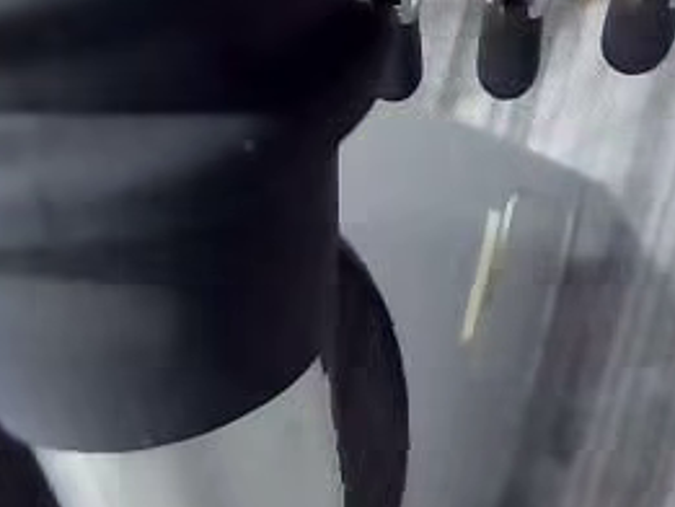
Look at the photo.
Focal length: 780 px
Query: Which sits further from the lens, the surface at column 546, row 329 or the surface at column 241, row 417?
(a) the surface at column 546, row 329
(b) the surface at column 241, row 417
Result: a
Query: Which sits further from the lens, the surface at column 316, row 474 or the surface at column 606, row 247?
(a) the surface at column 606, row 247
(b) the surface at column 316, row 474
Result: a
Query: Which sits further from the lens, the surface at column 479, row 311 or the surface at column 120, row 319?
(a) the surface at column 479, row 311
(b) the surface at column 120, row 319
Result: a
Query: Where along the depth axis is the surface at column 296, row 466, counting from the camera?
(a) 80 mm
(b) 114 mm
(c) 56 mm
Result: a
Query: how far is the surface at column 120, row 319 from the surface at column 546, row 329 in real life
(a) 389 mm
(b) 919 mm
(c) 598 mm
(d) 253 mm
Result: c
